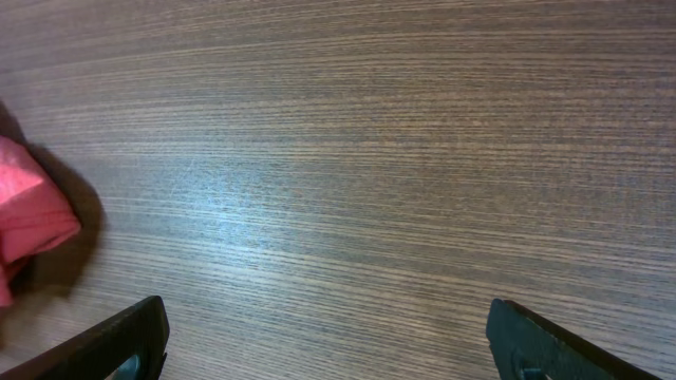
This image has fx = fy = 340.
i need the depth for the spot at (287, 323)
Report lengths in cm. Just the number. 18.9
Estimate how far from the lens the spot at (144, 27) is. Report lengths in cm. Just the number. 26.2
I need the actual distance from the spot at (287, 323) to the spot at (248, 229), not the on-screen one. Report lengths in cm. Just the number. 5.9
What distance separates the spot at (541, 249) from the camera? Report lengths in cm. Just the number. 15.7
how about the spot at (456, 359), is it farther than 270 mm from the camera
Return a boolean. False
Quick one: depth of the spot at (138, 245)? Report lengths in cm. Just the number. 23.1
